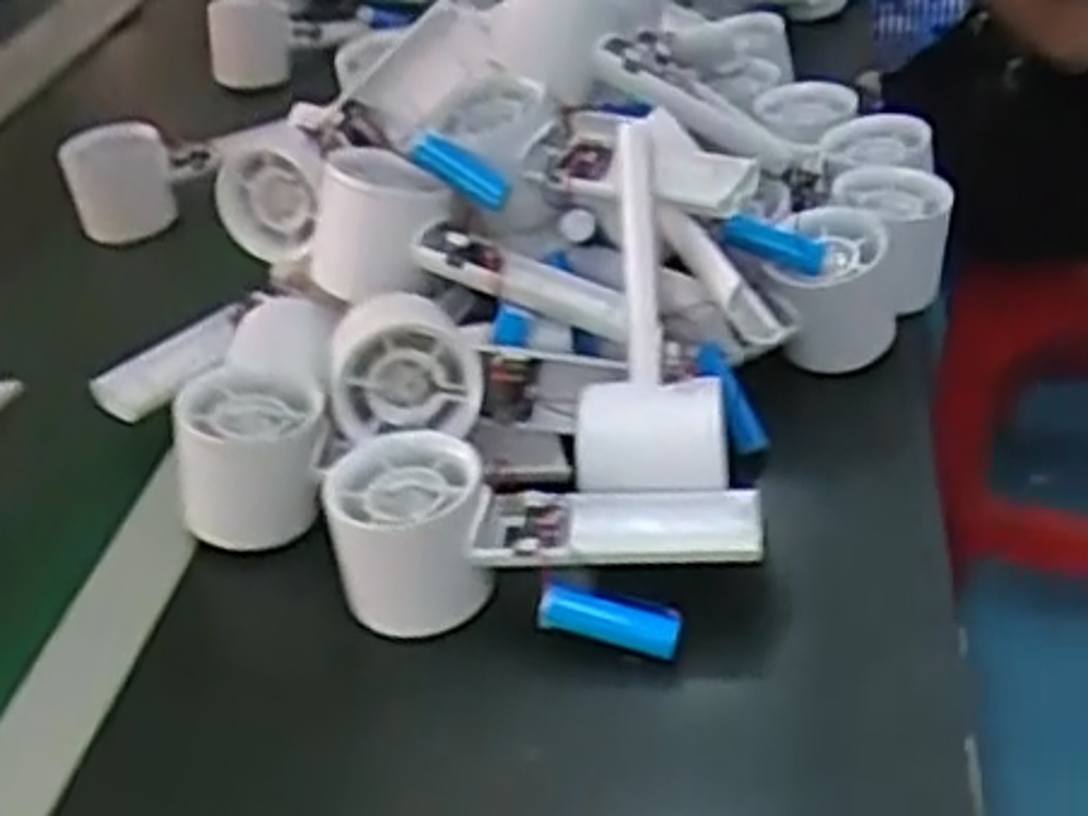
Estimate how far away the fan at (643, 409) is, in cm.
54.0
